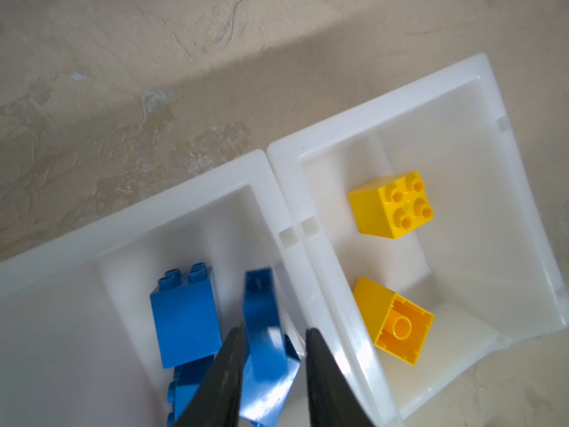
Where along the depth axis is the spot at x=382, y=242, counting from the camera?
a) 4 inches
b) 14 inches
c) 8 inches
c
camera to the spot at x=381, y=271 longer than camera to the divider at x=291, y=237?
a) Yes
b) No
a
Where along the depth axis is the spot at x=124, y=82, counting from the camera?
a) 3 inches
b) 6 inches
b
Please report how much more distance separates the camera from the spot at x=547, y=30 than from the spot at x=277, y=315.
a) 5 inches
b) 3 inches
a
